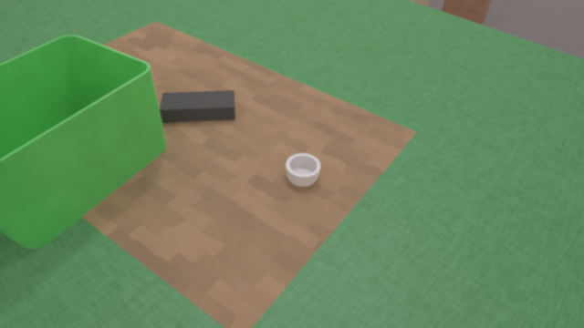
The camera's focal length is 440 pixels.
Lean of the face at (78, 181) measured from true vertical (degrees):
0
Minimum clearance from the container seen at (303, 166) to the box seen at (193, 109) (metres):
0.123
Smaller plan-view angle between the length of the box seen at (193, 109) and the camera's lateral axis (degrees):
7
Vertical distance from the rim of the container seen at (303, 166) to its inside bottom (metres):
0.017
